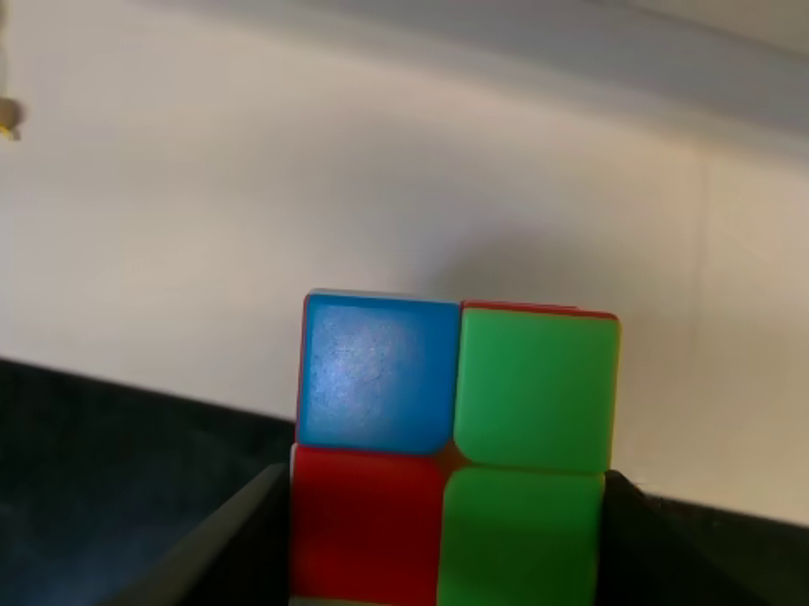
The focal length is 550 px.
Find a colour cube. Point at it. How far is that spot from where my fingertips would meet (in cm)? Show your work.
Where the fingertips would meet: at (443, 477), depth: about 9.9 cm
Colour cube: at (457, 393), depth: about 8.5 cm
Ahead = object depth - fingertip depth = 8.5 - 9.9 = -1.4 cm
Right of the fingertips: about 0.2 cm
Down from the fingertips: about -1.7 cm
Straight-line distance = sqrt(ahead^2 + right^2 + down^2) = sqrt((-1.4)^2 + 0.2^2 + (-1.7)^2) = 2.2 cm
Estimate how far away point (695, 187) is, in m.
0.235
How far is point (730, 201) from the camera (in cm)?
23.6
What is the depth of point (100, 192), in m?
0.192
